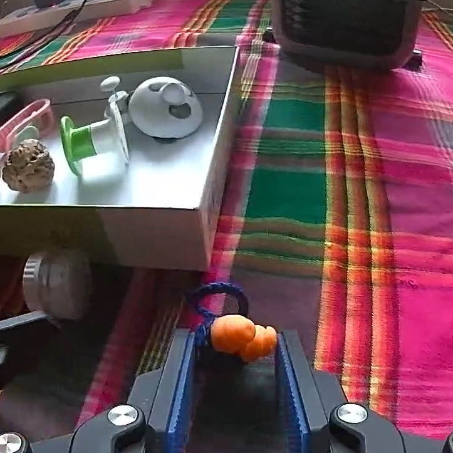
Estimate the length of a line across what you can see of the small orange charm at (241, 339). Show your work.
Real size ≈ 1.2 cm
Edges: (235, 356), (249, 319)
Apparent size = √((249 - 235)² + (356 - 319)²) = 40 px
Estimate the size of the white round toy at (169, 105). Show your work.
Real size ≈ 3.7 cm
Edges: (142, 133), (188, 87)
Apparent size = √((188 - 142)² + (133 - 87)²) = 65 px
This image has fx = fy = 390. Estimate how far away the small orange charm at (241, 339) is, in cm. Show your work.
Depth = focal length × real size / apparent size = 390 × 1.2 / 40 = 11.7 cm
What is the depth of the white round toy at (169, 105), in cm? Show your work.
Depth = focal length × real size / apparent size = 390 × 3.7 / 65 = 22.2 cm
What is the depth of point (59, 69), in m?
0.233
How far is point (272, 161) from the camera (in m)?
0.196
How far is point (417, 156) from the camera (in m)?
0.193
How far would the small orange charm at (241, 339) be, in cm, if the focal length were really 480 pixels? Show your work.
Depth = focal length × real size / apparent size = 480 × 1.2 / 40 = 14.4 cm
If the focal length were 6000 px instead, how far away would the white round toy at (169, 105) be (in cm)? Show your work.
Depth = focal length × real size / apparent size = 6000 × 3.7 / 65 = 341.5 cm
